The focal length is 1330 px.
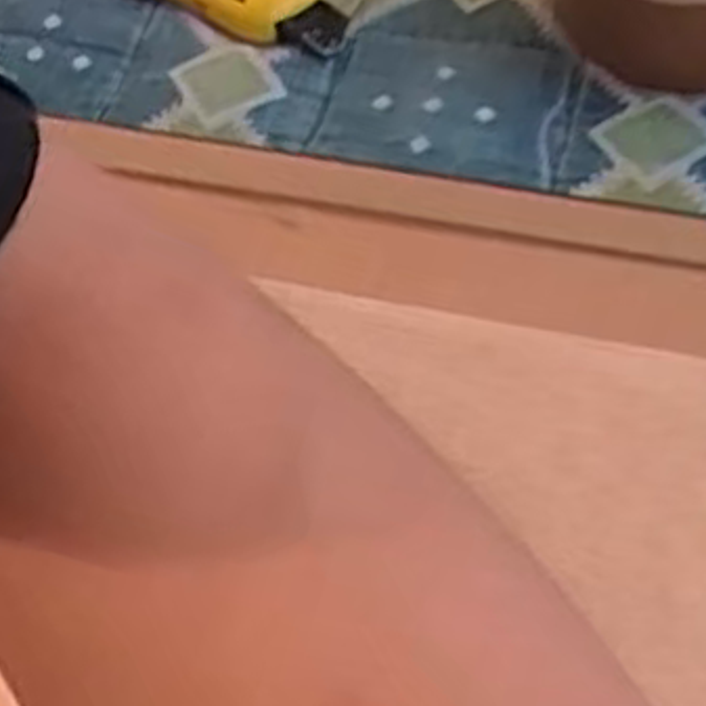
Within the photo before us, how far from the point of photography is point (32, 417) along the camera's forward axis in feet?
0.593

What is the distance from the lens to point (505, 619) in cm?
17.3

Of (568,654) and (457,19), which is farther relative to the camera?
(457,19)

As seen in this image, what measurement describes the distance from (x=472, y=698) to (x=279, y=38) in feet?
1.153

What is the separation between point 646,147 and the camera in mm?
423

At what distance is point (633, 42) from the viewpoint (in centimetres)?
43.2

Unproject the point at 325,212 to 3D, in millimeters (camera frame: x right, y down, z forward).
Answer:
(-8, -43, 411)

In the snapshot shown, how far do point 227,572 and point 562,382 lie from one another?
20.2 centimetres

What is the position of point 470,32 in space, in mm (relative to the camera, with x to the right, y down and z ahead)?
(42, -114, 474)

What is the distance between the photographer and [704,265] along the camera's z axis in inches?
14.74

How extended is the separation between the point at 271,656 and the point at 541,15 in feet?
1.163

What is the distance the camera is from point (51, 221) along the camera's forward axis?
0.624ft

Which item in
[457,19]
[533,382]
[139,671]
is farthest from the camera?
[457,19]

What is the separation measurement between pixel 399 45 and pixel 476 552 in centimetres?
32.3

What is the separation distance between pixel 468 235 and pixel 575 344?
5.2 centimetres

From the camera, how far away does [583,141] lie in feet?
1.413

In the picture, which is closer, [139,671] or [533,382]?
[139,671]

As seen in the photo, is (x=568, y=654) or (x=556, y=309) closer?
(x=568, y=654)

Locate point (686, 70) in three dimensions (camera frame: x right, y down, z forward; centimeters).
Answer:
(10.9, -9.3, 43.1)

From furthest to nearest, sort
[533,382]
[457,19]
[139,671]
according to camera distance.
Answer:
[457,19] → [533,382] → [139,671]

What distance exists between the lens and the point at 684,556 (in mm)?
325

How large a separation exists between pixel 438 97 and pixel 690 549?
7.42 inches

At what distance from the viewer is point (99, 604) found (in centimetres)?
17.4
